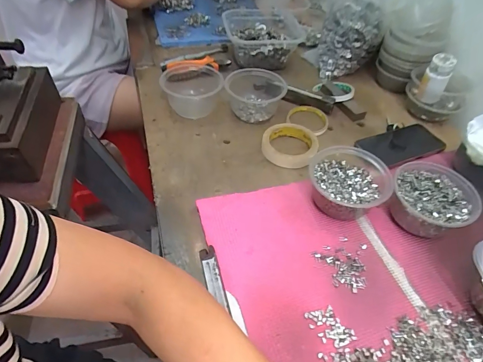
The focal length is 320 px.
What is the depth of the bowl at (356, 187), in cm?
47.9
